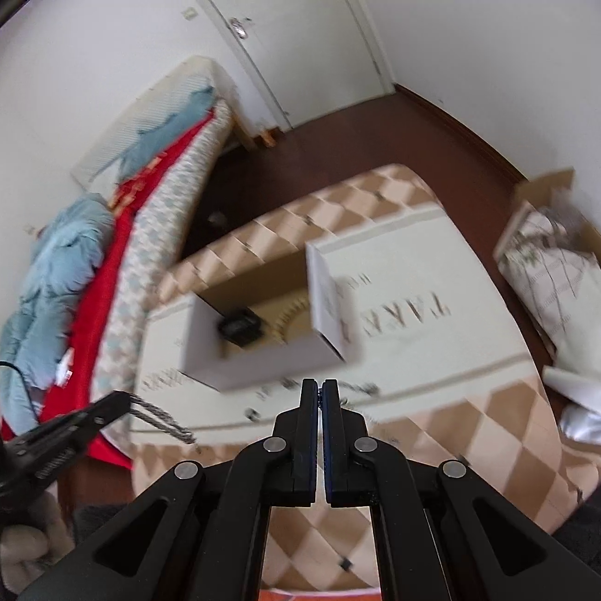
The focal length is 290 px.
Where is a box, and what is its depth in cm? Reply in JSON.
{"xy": [270, 289], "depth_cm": 37.5}
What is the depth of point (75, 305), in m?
0.659
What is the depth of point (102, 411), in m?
0.159
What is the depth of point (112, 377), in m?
0.470
